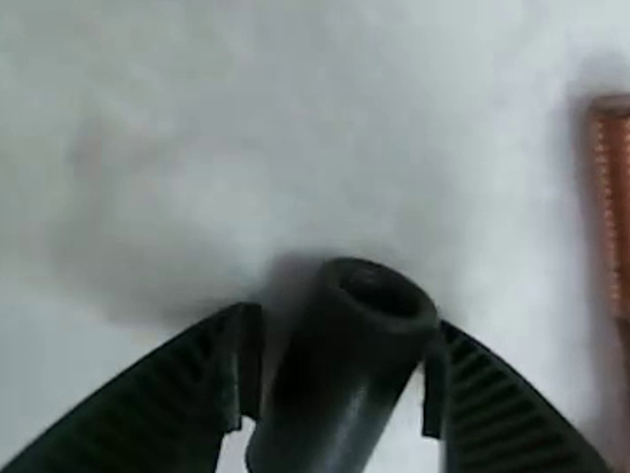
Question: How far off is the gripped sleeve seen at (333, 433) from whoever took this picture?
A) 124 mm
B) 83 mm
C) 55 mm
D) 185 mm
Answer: A) 124 mm

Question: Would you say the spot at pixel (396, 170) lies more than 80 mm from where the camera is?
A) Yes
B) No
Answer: A) Yes

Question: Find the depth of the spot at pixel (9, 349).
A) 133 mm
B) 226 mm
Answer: A) 133 mm

